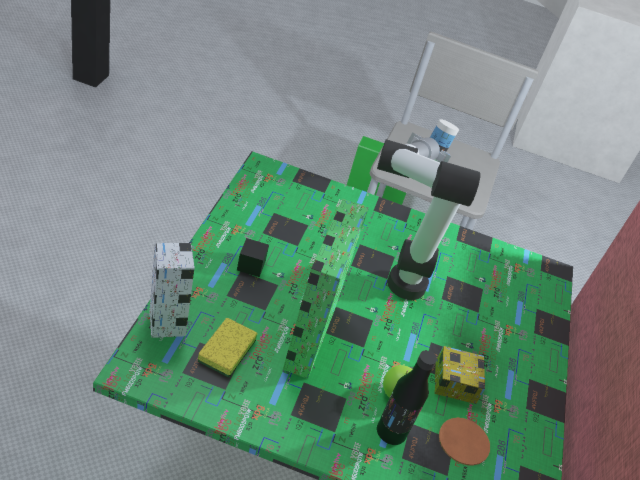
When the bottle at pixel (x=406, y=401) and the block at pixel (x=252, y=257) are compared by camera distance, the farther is the block.
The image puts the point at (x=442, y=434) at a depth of 1.4 m.
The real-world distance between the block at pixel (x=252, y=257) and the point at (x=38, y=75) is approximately 2.4 m.
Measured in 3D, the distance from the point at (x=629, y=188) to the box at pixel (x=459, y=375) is 2.7 m.
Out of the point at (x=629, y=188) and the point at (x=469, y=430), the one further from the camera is the point at (x=629, y=188).
